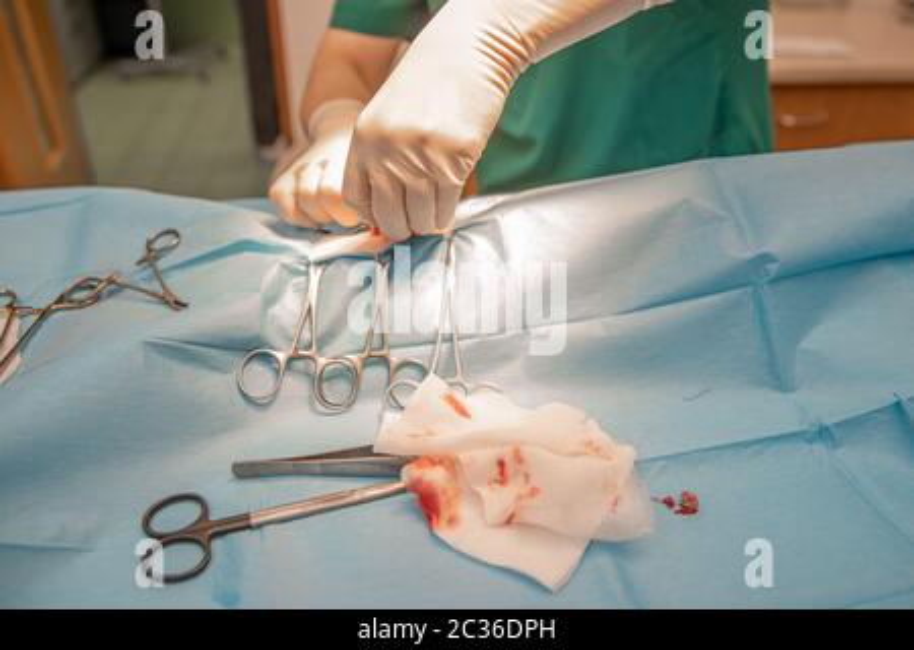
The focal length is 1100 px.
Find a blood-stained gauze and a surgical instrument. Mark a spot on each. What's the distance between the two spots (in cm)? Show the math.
Blood-stained gauze: at (516, 478), depth ~ 55.9 cm
Surgical instrument: at (281, 512), depth ~ 56.2 cm
Gap across the image ~ 12.1 cm
Depth gap = 56.2 - 55.9 = 0.3 cm
Straight-line distance = sqrt(gap across the image**2 + depth gap**2) = sqrt(12.1**2 + 0.3**2) = 12.1 cm
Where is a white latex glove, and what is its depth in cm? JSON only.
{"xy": [317, 169], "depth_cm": 73.2}
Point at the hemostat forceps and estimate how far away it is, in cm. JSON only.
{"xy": [439, 340], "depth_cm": 64.2}
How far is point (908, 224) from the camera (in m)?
0.659
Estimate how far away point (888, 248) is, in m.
0.662
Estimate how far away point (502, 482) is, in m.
0.560
